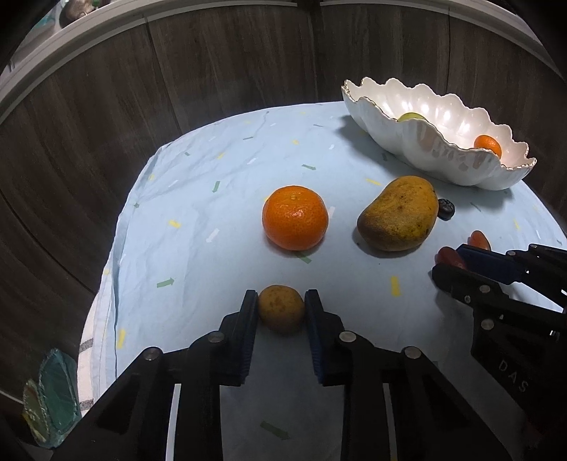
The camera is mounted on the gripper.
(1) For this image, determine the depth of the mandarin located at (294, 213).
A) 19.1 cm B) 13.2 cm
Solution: B
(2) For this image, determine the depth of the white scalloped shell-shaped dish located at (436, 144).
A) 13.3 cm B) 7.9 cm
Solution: A
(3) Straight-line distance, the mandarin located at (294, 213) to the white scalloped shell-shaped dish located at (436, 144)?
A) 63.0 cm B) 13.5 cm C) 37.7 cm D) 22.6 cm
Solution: B
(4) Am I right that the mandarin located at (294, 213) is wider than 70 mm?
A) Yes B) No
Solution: B
